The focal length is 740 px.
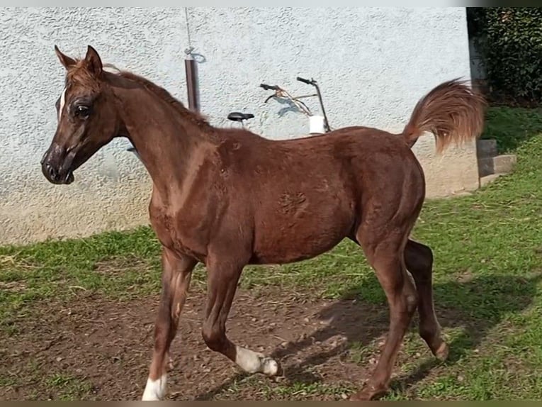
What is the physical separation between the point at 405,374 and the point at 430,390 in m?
0.24

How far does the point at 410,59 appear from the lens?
26.7ft

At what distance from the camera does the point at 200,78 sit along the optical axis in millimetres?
7379

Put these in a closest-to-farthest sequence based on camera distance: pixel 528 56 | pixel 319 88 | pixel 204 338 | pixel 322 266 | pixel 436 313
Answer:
pixel 204 338
pixel 436 313
pixel 322 266
pixel 319 88
pixel 528 56

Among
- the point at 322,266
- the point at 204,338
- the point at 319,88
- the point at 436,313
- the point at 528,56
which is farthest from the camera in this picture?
the point at 528,56

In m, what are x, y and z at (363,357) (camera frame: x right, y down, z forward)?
(0.56, 0.93, 4.47)

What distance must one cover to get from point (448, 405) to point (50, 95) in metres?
4.75

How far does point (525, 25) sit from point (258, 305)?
902 centimetres

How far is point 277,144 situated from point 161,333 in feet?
3.87

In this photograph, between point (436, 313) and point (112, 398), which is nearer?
point (112, 398)

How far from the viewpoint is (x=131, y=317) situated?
17.1 feet

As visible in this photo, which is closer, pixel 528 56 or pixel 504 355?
pixel 504 355

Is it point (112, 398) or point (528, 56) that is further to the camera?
point (528, 56)

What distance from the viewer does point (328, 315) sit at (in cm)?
513

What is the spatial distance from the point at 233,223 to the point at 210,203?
0.49ft

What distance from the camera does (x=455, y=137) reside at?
4367mm

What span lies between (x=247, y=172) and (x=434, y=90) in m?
1.33

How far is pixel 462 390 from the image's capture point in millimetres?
3964

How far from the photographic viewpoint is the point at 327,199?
153 inches

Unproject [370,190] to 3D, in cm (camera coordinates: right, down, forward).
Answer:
(53, -7, 398)

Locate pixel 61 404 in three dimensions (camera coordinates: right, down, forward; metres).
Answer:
(-1.05, 1.01, 3.75)

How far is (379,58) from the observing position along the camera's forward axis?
805cm

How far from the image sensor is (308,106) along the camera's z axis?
7820 mm
